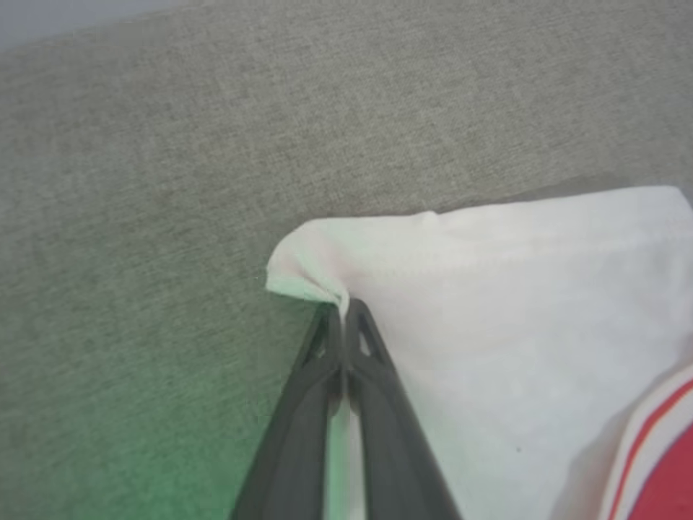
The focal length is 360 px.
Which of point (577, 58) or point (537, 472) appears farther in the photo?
point (577, 58)

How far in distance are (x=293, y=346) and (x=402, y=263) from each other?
0.131 feet

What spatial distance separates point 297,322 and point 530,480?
0.277 ft

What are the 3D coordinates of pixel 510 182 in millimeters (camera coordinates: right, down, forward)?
(57, -27, 121)

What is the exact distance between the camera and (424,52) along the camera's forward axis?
0.404 ft

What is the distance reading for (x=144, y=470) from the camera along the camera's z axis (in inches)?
3.65

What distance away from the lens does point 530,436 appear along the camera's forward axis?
0.11 metres

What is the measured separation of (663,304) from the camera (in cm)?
11.8

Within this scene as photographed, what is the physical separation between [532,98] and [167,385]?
0.15m

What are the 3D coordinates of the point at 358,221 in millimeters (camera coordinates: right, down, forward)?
(4, -12, 109)

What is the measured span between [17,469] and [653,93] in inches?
9.69

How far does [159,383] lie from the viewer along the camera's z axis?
0.312 ft

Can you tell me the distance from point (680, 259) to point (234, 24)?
17.5 centimetres

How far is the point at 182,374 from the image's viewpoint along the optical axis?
0.10m

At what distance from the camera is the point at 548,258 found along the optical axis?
114 mm

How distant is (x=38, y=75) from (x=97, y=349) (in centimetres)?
8.8

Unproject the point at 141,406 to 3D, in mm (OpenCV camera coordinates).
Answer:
(-54, 39, 94)

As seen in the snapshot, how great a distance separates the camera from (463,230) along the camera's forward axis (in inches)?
4.30

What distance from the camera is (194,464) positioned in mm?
95

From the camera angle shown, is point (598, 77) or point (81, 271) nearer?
point (81, 271)

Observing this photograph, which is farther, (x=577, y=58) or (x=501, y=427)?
(x=577, y=58)
